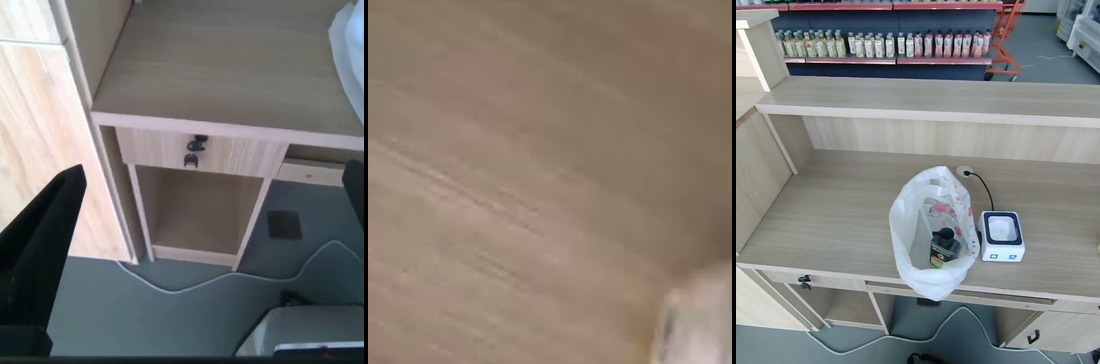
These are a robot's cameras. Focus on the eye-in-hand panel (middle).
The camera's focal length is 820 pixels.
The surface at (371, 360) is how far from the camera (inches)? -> About 13.1 in.
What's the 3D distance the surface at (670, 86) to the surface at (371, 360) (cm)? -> About 19.0 cm.
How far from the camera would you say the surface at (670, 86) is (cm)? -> About 40.4 cm.
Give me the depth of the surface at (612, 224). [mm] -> About 377 mm.
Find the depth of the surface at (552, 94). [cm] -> About 38.8 cm.
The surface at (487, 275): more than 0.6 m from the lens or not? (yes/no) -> No.
